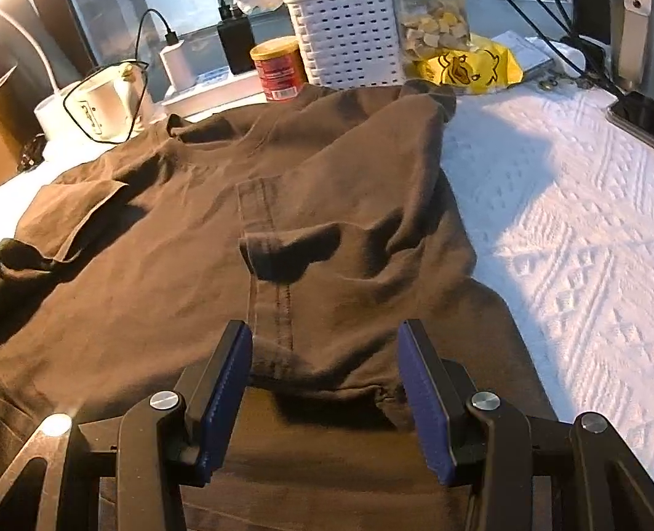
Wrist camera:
[request] What's the depth of the yellow bag at pixel (470, 64) in this frame? In centimeters, please.
[reply] 28 centimetres
[request] distance from the white basket at pixel (350, 33) to the yellow bag at pixel (470, 64)? In centimeters, please.
[reply] 11 centimetres
[request] The white basket at pixel (350, 33) vs the spot at pixel (493, 301), which is nearer the lens?
[reply] The spot at pixel (493, 301)
[request] I need the actual distance from the spot at pixel (455, 375) to the jar at pixel (430, 5), not the on-screen one. In centimeters, please.
[reply] 32 centimetres
[request] I'd like to know which is nearer the camera: the shirt at pixel (206, 208) or the spot at pixel (199, 108).
[reply] The shirt at pixel (206, 208)
